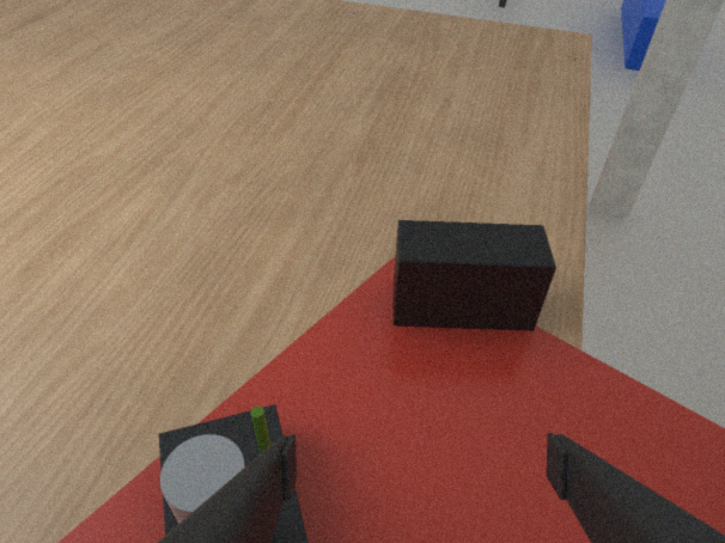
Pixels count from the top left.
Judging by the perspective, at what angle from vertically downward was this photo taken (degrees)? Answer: 46 degrees
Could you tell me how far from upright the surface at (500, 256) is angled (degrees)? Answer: 90 degrees
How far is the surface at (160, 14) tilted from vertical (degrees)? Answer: 90 degrees
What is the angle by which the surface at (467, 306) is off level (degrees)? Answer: 90 degrees
